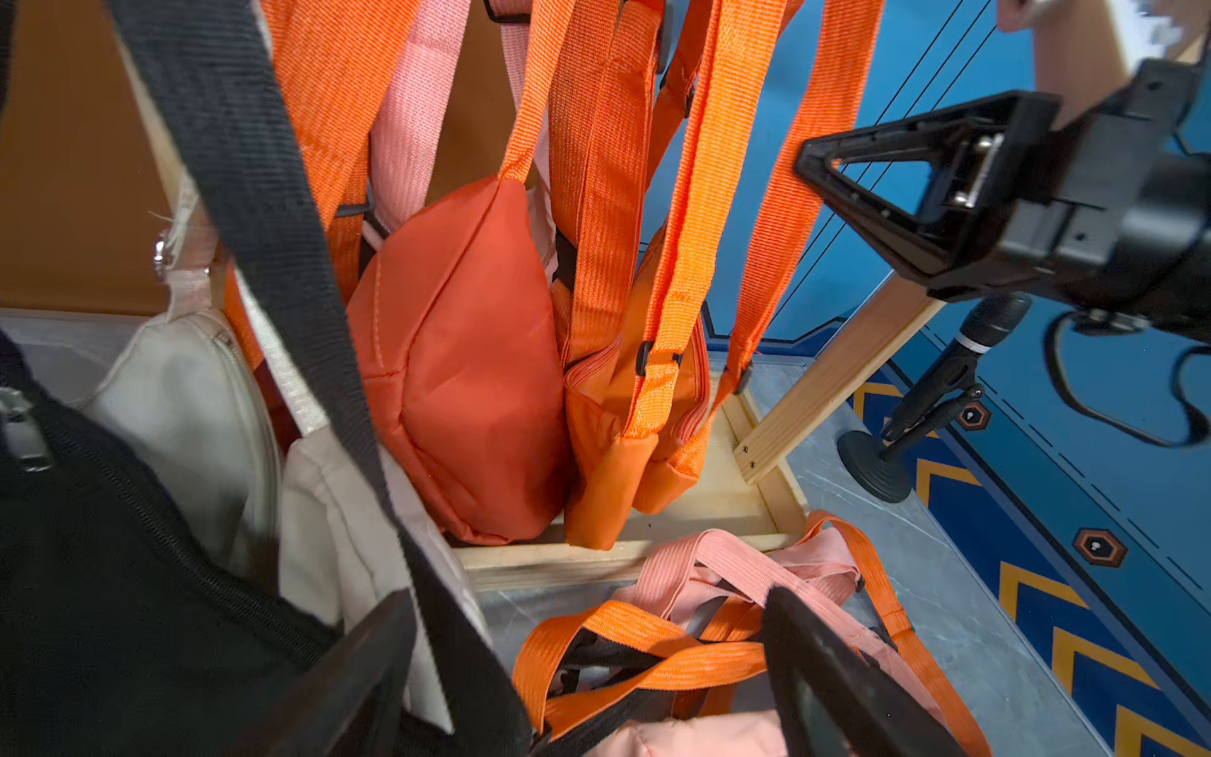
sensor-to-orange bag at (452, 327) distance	198mm
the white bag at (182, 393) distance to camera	192mm
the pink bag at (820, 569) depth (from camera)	398mm
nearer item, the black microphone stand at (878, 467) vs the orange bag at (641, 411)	the orange bag
